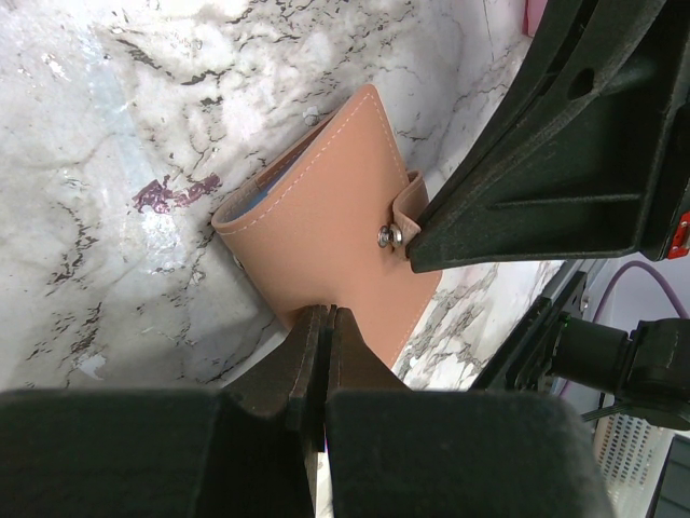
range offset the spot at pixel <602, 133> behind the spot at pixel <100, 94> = 1.5 inches
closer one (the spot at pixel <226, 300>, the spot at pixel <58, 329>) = the spot at pixel <58, 329>
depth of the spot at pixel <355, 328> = 4.7 inches
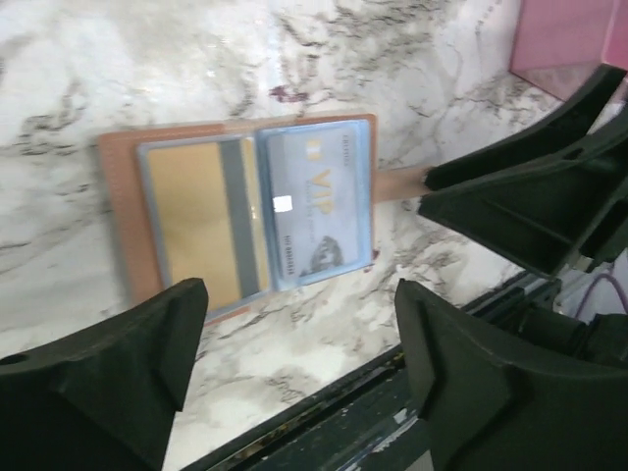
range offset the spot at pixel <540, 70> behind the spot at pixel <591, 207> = 5.3 inches
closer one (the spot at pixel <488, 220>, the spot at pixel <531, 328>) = the spot at pixel <488, 220>
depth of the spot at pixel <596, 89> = 8.5 inches
